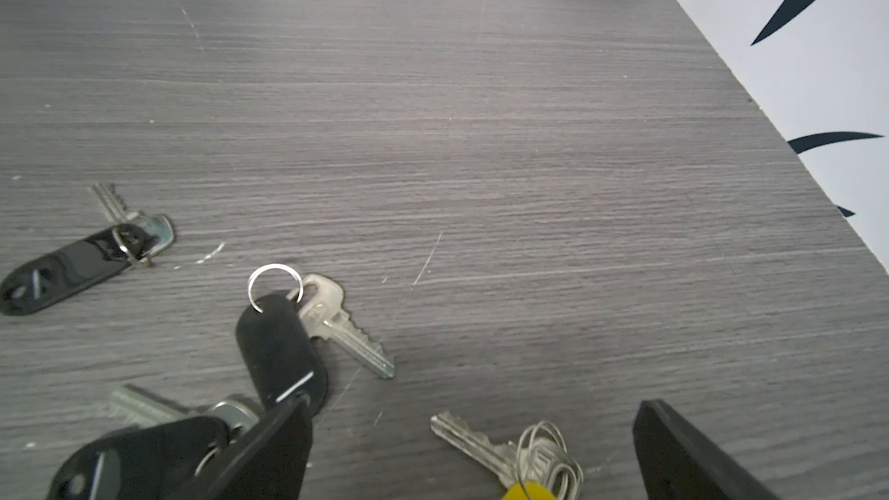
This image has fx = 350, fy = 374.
Input: How far ahead of the fingertips is the key located at (326, 320), measured along the gripper's pointing direction, in millimetres?
Output: 47 mm
Input: Right or left: which way to slide the gripper toward the key located at (326, 320)?
Output: left
